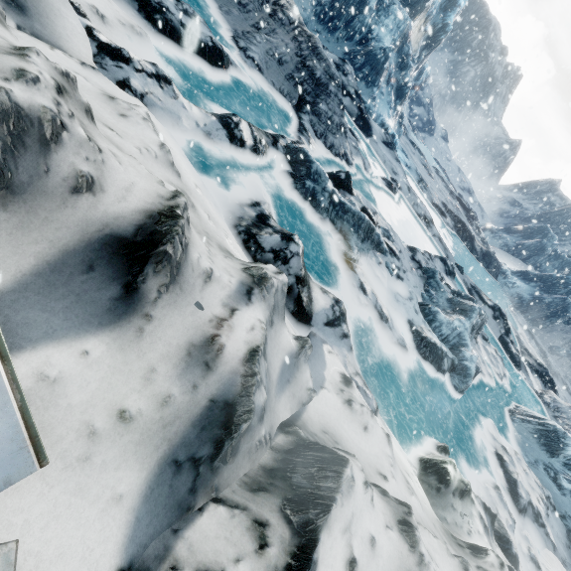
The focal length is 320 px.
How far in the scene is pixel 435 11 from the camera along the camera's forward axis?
34.2 m

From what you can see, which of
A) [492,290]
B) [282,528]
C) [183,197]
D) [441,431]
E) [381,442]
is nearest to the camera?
[282,528]

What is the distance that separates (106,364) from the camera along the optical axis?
2.14m

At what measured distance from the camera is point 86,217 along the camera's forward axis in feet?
7.96

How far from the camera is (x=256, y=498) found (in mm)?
2374

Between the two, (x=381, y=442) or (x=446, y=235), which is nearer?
(x=381, y=442)

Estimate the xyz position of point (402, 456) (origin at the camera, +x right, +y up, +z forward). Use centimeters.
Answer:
(201, -293, 530)

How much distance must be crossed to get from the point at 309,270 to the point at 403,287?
14.6 ft

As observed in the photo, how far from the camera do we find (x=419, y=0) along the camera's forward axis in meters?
31.0

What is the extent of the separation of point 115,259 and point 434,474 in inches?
233

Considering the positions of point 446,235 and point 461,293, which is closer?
point 461,293

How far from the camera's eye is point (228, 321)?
114 inches

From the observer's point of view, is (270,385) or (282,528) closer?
(282,528)

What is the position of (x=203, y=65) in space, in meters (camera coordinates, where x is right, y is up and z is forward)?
(-1.87, 5.03, 7.46)

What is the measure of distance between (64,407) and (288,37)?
13629mm

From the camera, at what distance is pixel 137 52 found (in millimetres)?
5802

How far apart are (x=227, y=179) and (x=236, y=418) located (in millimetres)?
4746

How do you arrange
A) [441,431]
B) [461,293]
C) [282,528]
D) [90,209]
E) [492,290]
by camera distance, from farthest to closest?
1. [492,290]
2. [461,293]
3. [441,431]
4. [90,209]
5. [282,528]

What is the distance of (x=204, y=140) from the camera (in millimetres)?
5910

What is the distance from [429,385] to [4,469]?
8544 millimetres

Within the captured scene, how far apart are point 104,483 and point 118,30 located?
22.5 ft

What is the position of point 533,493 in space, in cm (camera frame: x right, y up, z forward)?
(701, -586, 858)

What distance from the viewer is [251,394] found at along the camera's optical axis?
8.36ft
